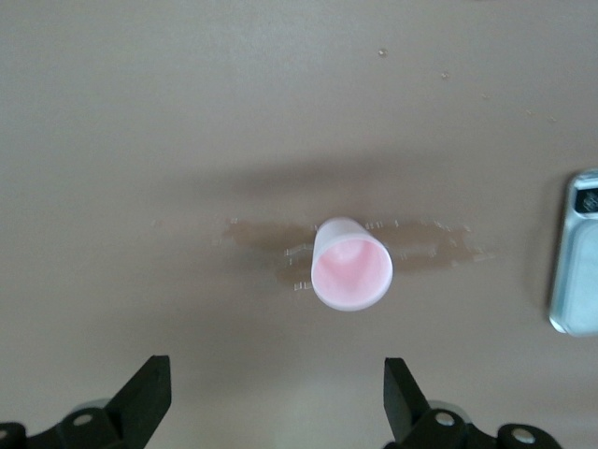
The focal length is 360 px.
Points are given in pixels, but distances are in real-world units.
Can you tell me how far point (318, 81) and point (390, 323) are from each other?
300 mm

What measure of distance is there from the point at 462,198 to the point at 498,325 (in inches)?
7.36

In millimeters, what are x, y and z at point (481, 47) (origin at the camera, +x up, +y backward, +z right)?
(179, -355, 178)

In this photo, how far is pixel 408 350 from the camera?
1.562 ft

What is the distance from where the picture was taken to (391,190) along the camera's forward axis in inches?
15.76

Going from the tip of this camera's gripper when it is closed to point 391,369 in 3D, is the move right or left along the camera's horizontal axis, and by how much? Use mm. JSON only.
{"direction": "right", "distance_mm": 45}

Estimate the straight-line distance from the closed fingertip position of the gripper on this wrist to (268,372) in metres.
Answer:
0.338

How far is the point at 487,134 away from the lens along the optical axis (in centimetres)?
38.5

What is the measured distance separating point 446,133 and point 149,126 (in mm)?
307

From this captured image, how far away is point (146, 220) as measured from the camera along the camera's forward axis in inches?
15.60

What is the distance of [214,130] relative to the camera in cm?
36.8

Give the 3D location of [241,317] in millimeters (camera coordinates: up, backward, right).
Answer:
(-109, -445, -74)

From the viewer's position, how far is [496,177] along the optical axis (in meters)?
0.402

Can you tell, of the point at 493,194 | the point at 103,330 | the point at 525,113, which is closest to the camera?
the point at 525,113

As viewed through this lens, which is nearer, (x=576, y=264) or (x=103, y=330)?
(x=576, y=264)

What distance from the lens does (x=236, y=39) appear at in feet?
1.119

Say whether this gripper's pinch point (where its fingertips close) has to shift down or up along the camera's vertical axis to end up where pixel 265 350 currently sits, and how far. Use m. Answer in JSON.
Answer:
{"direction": "down", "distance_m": 0.094}

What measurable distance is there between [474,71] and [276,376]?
0.427m

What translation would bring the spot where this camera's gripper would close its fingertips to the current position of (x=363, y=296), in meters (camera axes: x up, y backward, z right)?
(-0.002, -0.183, 0.069)

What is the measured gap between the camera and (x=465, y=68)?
36.1 cm

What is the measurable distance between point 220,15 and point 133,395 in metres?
0.332

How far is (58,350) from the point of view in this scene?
0.446 metres

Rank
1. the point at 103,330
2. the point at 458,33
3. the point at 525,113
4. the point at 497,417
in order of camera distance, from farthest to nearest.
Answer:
the point at 497,417 → the point at 103,330 → the point at 525,113 → the point at 458,33

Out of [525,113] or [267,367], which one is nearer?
[525,113]

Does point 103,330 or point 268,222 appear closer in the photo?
point 268,222

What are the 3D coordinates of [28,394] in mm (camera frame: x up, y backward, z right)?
(-214, -466, -354)

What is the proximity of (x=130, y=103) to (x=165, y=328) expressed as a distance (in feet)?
0.861
